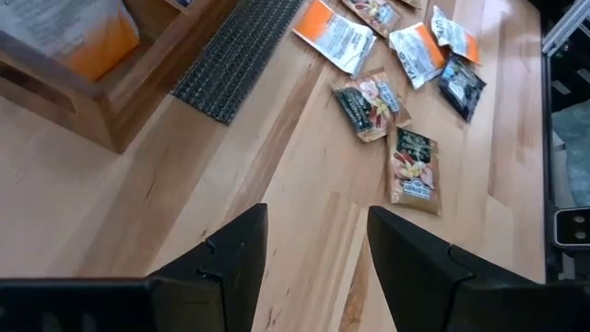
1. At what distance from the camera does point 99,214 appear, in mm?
170 mm
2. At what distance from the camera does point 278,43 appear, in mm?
260 mm
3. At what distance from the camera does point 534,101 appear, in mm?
418 mm
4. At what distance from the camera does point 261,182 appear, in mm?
216 mm
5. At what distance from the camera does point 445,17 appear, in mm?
384 mm
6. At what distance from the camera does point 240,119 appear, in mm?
224 mm
